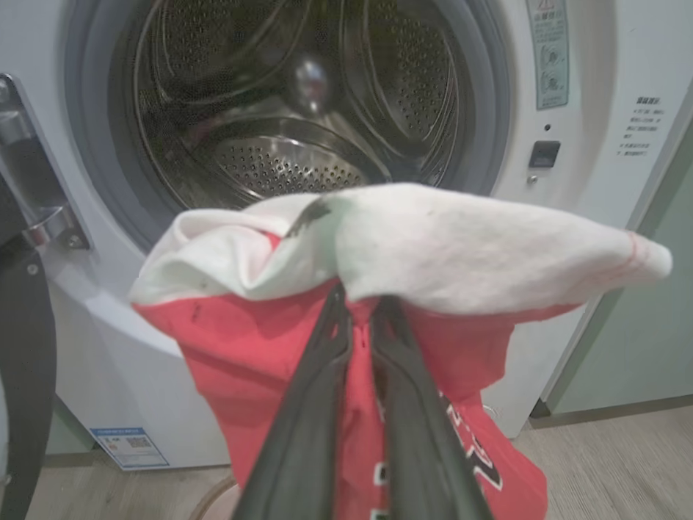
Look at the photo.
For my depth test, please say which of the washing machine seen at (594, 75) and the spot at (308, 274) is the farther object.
The washing machine seen at (594, 75).

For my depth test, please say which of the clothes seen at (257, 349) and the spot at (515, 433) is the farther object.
The spot at (515, 433).

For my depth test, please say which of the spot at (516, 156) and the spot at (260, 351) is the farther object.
The spot at (516, 156).

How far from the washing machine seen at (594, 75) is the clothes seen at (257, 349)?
299 millimeters.

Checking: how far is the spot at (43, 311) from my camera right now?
294 millimeters.

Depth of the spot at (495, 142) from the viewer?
283 millimeters.

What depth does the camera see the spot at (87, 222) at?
314 millimeters.

